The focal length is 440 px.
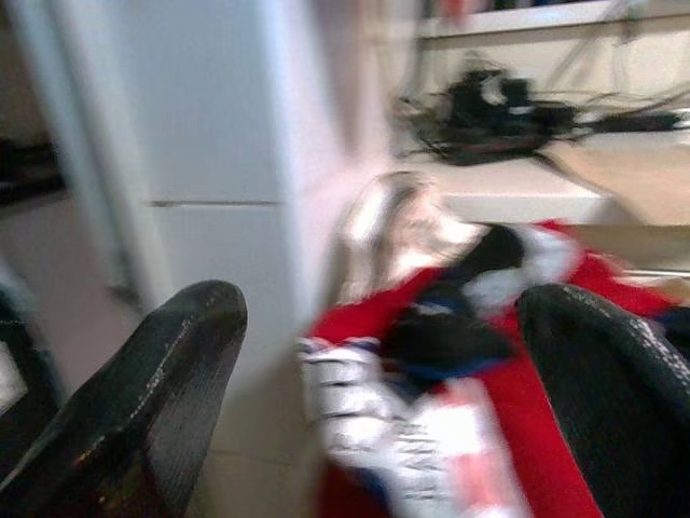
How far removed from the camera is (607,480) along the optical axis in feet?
0.239

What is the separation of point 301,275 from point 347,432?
0.631 feet

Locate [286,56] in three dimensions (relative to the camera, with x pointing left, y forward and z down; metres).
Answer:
(0.049, 0.338, -0.157)

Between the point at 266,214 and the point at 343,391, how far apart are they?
16.8 cm

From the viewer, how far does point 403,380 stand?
23.9cm

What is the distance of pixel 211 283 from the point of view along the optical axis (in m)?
0.090

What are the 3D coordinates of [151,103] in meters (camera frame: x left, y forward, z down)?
(0.152, 0.334, -0.121)

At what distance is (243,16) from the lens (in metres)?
0.295

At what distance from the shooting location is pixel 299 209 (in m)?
0.379

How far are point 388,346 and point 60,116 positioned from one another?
1.019 ft

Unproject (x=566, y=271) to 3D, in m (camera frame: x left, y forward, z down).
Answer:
(-0.169, 0.342, 0.008)

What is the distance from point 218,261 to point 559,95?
82.9cm

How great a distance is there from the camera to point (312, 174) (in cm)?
40.5

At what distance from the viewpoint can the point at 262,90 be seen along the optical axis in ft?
1.027

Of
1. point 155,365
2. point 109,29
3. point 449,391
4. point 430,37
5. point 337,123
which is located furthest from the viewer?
point 430,37

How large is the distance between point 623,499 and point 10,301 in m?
0.421

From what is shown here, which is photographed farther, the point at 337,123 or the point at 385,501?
the point at 337,123

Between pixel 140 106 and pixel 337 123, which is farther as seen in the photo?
pixel 337 123

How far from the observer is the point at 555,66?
0.888 meters

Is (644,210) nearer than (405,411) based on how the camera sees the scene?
No

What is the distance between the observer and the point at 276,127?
1.082 feet

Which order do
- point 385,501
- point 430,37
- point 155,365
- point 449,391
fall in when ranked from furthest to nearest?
point 430,37 → point 449,391 → point 385,501 → point 155,365

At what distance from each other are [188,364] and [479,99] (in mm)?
875
